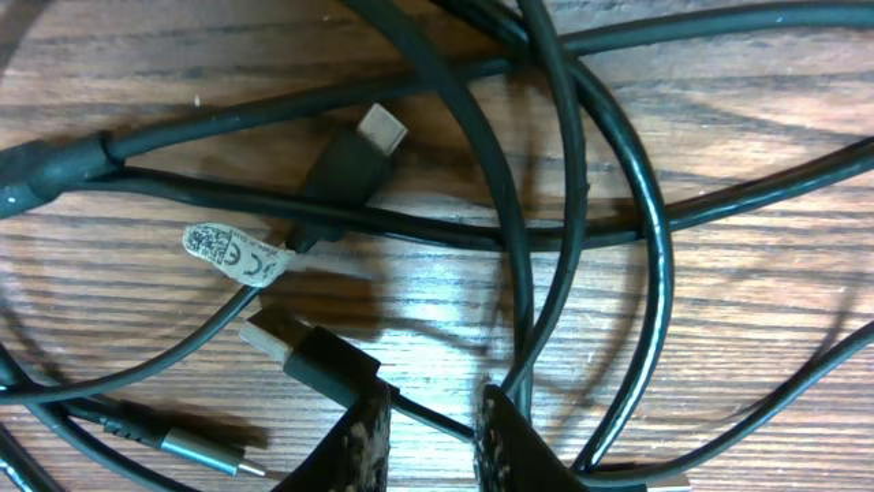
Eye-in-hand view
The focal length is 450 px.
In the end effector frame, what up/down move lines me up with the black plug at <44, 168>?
52 mm up
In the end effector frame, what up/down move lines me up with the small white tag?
32 mm up
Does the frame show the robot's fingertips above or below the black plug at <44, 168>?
Below
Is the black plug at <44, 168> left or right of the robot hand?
Left
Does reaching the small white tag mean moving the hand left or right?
Left
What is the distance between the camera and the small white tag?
85 mm
